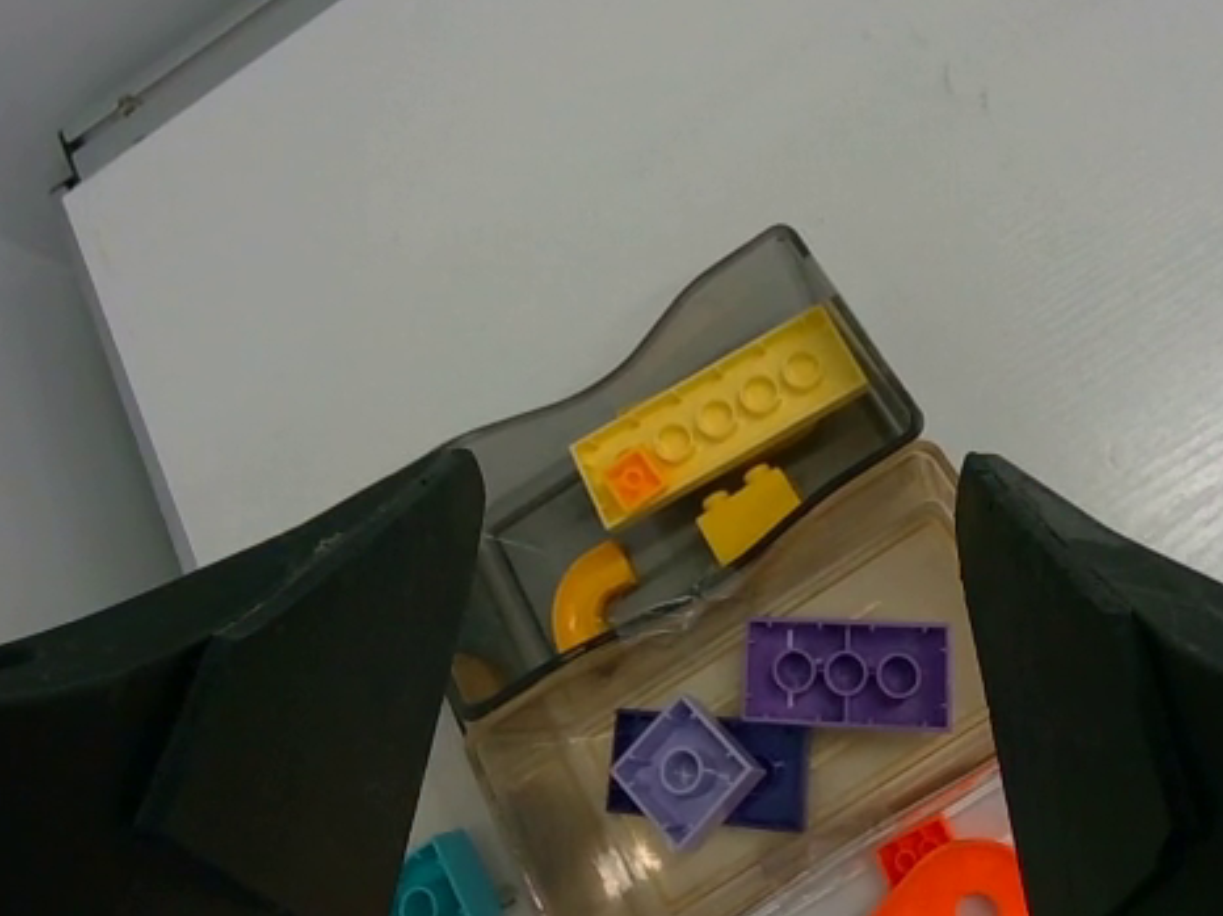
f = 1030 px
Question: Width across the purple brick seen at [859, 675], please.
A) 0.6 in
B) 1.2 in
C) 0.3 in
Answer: B

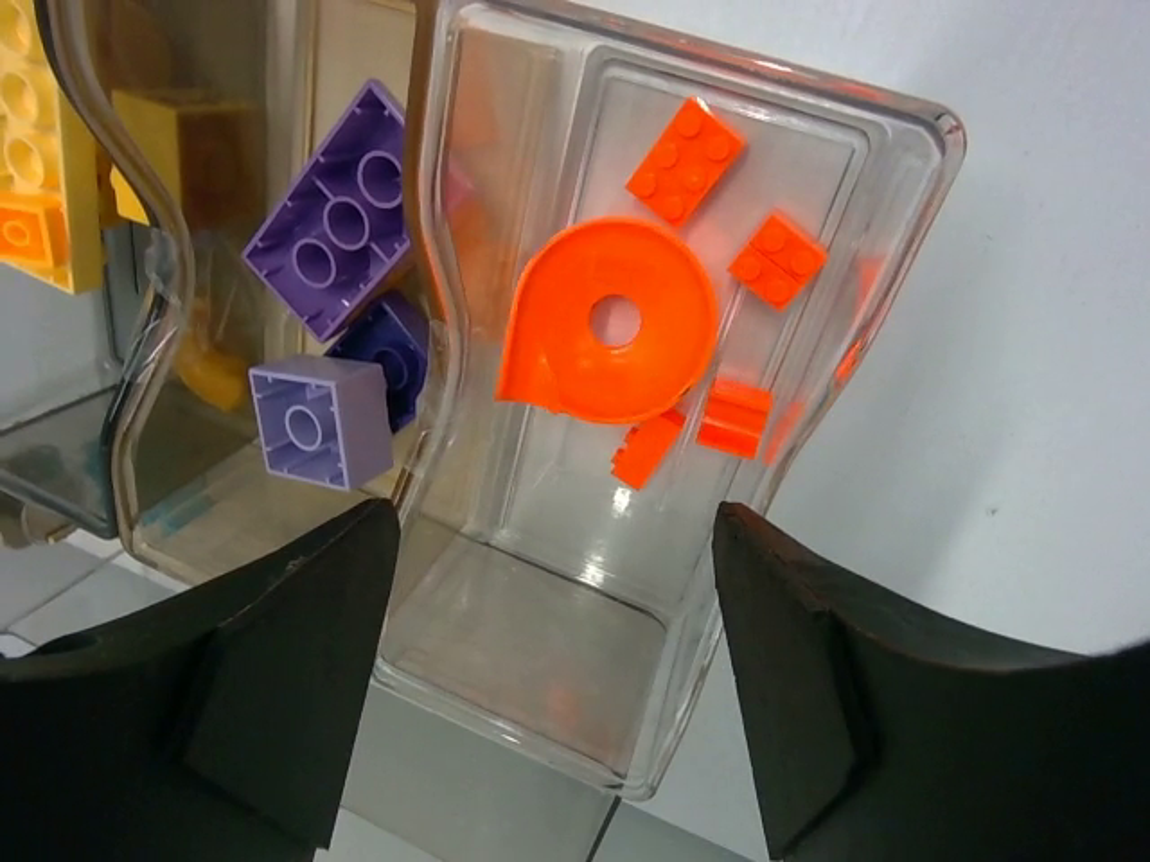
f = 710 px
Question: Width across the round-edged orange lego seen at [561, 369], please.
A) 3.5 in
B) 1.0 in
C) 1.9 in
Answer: C

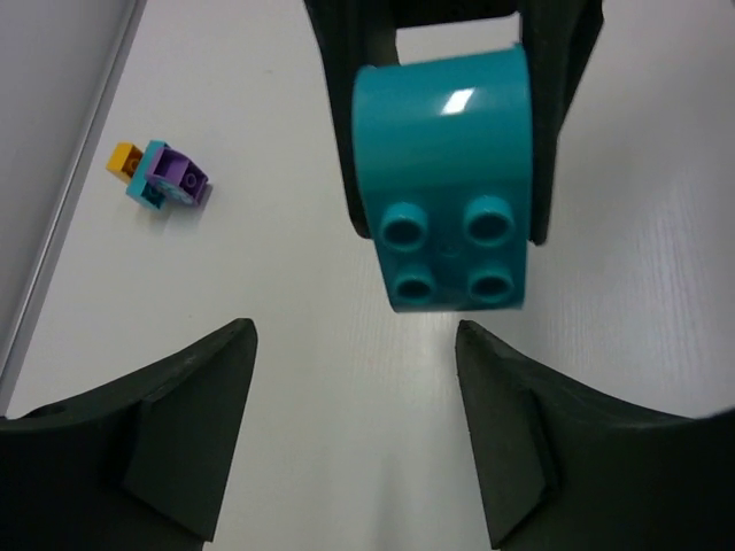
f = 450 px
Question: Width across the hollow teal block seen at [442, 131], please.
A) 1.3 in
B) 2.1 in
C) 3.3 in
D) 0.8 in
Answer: A

